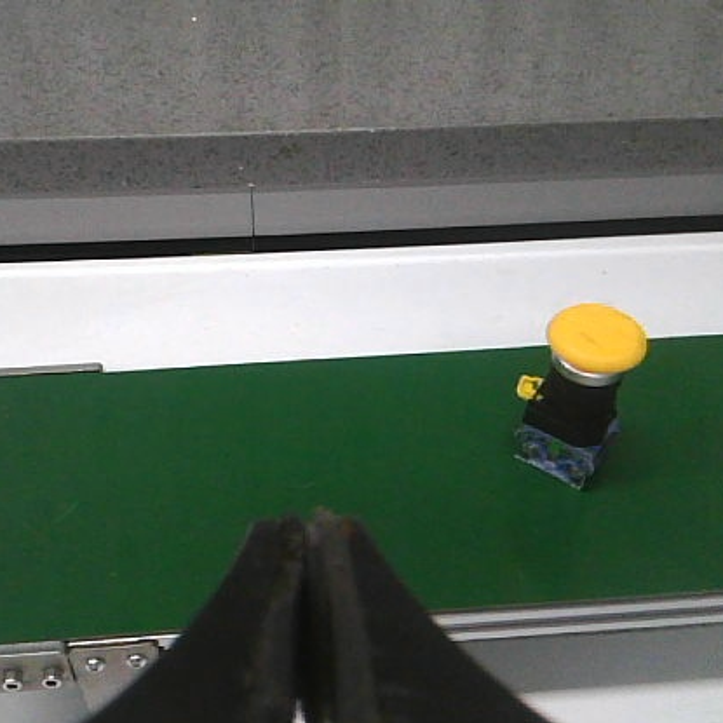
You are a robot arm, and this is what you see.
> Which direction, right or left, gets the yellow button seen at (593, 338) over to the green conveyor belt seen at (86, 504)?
left
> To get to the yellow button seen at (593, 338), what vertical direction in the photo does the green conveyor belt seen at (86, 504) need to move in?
up
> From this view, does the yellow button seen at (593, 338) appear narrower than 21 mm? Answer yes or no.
no
